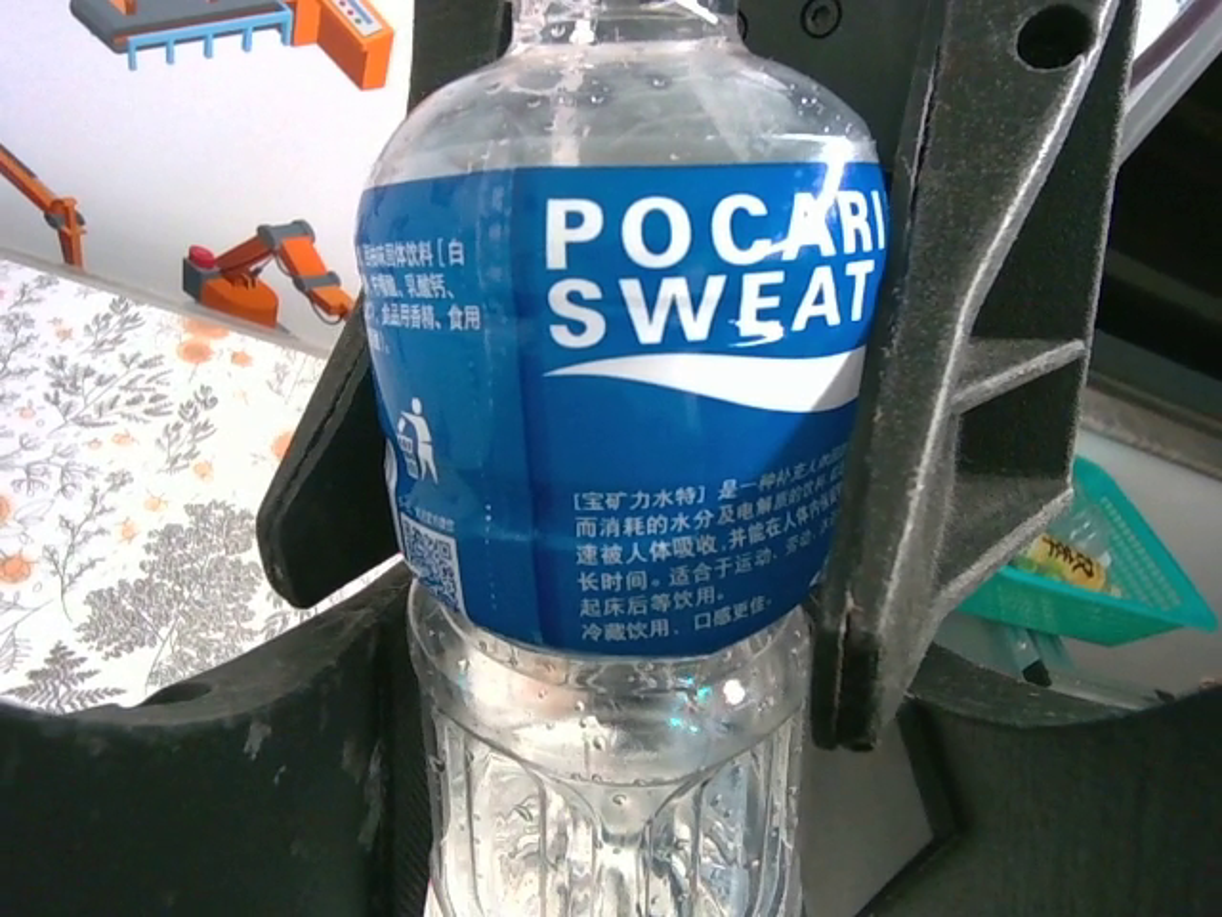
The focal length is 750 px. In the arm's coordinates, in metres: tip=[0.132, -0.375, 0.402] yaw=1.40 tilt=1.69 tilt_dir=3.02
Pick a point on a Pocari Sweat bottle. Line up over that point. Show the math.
Pocari Sweat bottle: pixel (631, 478)
Where the gripper would land: below the image
Gap right in the image ≈ -0.018 m
Gap up in the image ≈ -0.044 m, after correcting for the viewing angle (in raw pixels, the point is above the landing spot)
Image right, in the arm's axes = (cos(yaw), sin(yaw)) = (cos(1.40), sin(1.40)) = (0.170, 0.985)
Image up, in the arm's axes = (-sin(yaw), cos(yaw)) = (-0.985, 0.170)
Move = gap right * image right + gap up * image up = -0.018 * (0.170, 0.985) + (-0.044) * (-0.985, 0.170) = (0.040, -0.025) m
New position = tip + move = (0.132, -0.375) + (0.040, -0.025) = (0.172, -0.400) m
Distance to move = sqrt(0.040^2 + (-0.025)^2) = 0.047 m
Lined up to begin with (within 0.02 m)? 0.047 >= 0.02, so no
